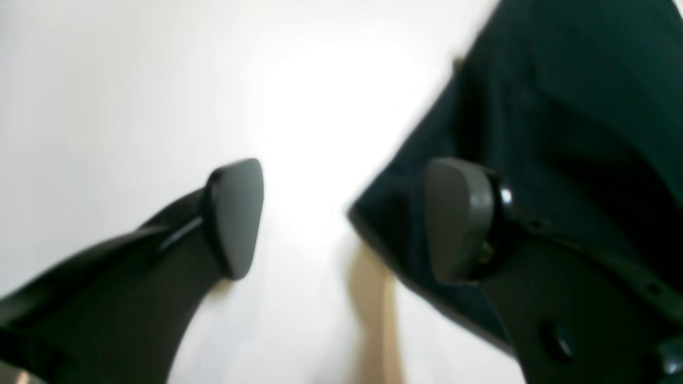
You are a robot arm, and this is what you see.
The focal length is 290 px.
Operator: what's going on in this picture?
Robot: a gripper with two dark rounded fingers is open over a pale surface, with one finger over the corner of a dark blue-green cloth.
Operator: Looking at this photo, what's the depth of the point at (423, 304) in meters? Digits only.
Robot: 0.141
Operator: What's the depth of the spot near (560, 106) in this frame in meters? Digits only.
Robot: 0.193
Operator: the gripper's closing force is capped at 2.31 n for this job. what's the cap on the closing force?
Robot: 2.31 n
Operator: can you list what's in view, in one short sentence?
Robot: a dark piece of fabric, a pale surface and two gripper fingers.
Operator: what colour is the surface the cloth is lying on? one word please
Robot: white
